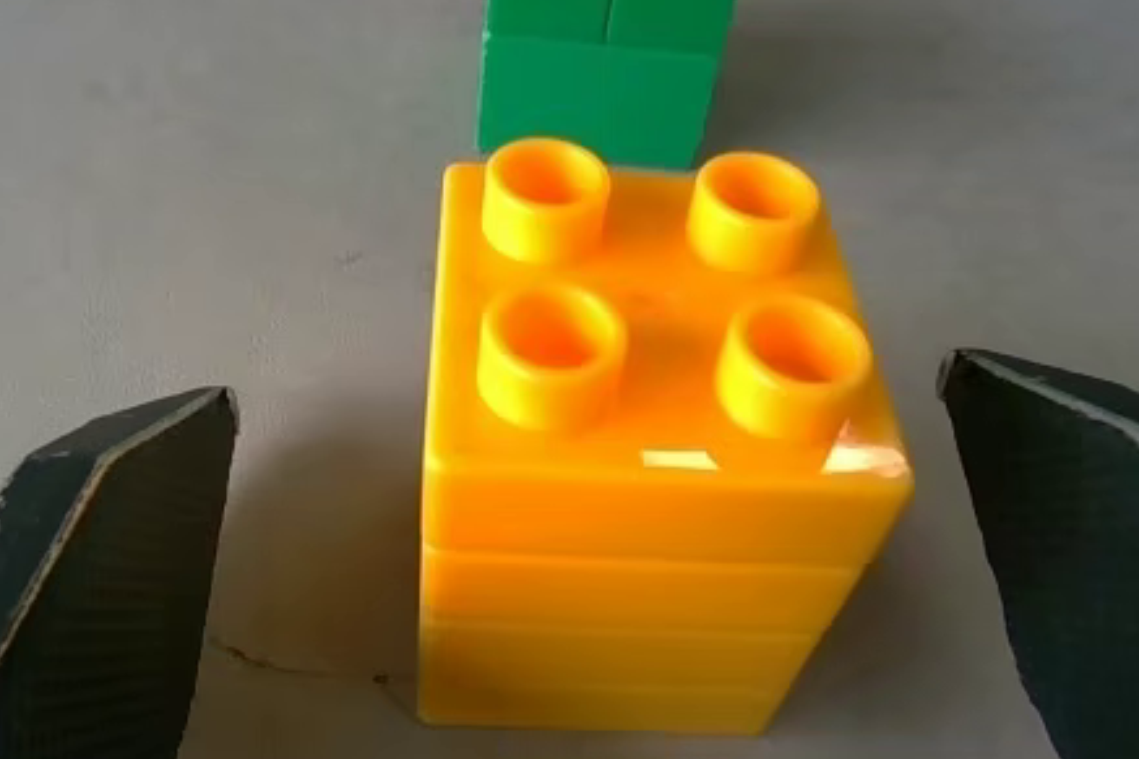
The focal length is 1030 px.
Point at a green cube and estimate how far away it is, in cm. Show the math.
Location: (634, 105)
Edges: (482, 92), (707, 113)
Size in the image = √((707 − 482)² + (113 − 92)²) = 226 px
Actual size ≈ 3.0 cm
Distance = focal length × actual size ÷ size in the image = 1030 × 3.0 ÷ 226 = 13.7 cm
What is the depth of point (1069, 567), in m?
0.079
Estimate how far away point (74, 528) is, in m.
0.067
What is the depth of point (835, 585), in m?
0.074
